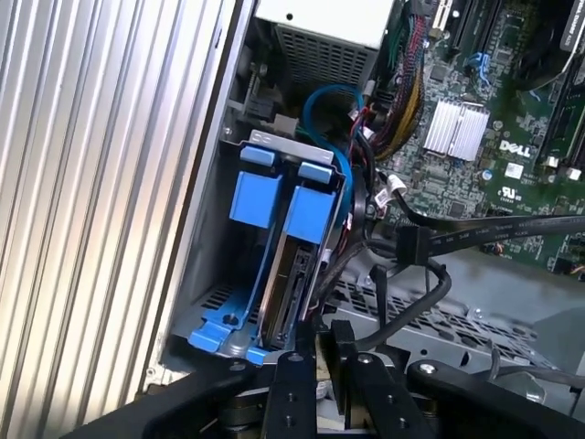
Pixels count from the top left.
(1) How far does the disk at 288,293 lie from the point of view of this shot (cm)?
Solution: 19.8cm
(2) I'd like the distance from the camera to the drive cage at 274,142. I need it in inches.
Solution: 7.3in
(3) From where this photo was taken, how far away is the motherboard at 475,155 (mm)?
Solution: 306mm
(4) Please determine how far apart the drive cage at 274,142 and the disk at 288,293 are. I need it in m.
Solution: 0.081m
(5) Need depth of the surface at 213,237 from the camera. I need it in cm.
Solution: 23.5cm
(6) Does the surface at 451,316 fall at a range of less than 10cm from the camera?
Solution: no
